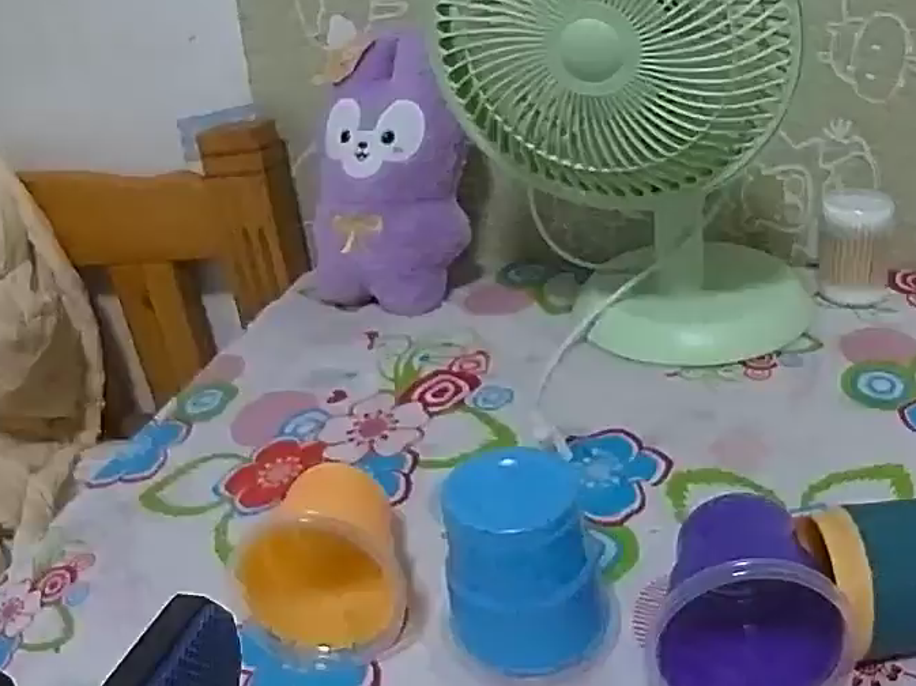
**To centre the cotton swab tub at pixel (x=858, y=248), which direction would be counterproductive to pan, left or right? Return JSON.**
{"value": "left"}

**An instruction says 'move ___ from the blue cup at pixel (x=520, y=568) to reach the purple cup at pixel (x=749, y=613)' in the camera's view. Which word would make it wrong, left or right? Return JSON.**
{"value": "left"}

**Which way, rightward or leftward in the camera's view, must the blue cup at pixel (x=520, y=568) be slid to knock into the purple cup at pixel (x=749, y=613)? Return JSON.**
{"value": "rightward"}

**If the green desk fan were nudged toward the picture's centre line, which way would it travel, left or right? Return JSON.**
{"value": "left"}

